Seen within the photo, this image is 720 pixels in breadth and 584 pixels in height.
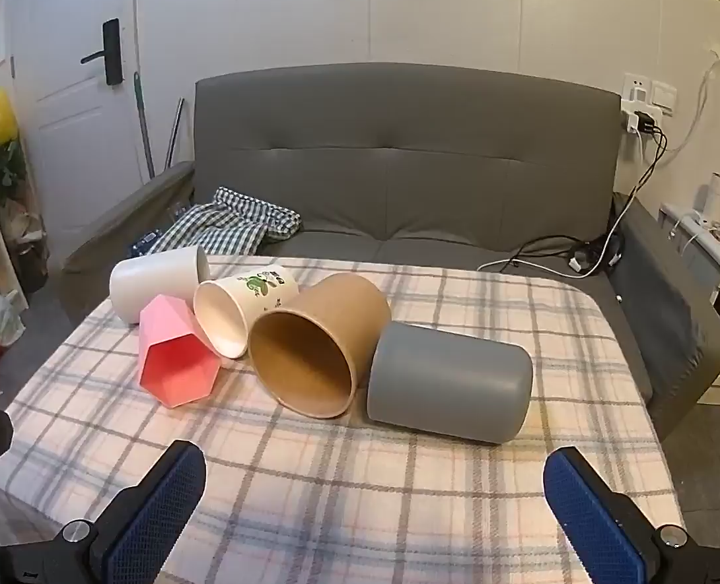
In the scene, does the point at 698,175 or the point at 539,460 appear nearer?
the point at 539,460

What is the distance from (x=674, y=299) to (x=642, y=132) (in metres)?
0.502

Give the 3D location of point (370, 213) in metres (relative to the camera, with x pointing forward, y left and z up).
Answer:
(1.019, -0.027, 0.199)

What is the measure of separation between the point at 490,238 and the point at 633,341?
0.430 metres

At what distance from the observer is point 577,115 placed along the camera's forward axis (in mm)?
796

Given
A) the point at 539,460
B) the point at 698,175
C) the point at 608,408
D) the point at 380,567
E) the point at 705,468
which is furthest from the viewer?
the point at 698,175

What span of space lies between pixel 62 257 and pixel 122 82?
77.2 cm

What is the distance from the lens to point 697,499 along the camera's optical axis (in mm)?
629

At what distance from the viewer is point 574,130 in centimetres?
81.3

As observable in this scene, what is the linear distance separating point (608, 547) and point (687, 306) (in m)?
0.677

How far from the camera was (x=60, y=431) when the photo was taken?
0.260m

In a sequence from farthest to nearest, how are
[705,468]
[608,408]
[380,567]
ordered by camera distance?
[705,468] > [608,408] > [380,567]

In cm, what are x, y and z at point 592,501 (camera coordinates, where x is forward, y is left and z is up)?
(7.2, -5.2, -4.6)

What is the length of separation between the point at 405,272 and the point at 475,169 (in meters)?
0.565

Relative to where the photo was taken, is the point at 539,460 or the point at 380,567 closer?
the point at 380,567

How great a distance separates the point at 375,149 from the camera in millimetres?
957

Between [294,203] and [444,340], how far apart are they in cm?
87.6

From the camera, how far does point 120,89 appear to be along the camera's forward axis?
1.127 metres

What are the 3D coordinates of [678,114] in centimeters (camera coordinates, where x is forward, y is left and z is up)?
(77.9, -85.6, 51.4)

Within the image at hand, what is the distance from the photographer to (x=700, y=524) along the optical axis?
1.866 ft

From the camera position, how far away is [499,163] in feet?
2.929

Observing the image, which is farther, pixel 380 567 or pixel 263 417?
pixel 263 417

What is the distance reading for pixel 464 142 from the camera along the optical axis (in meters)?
0.897
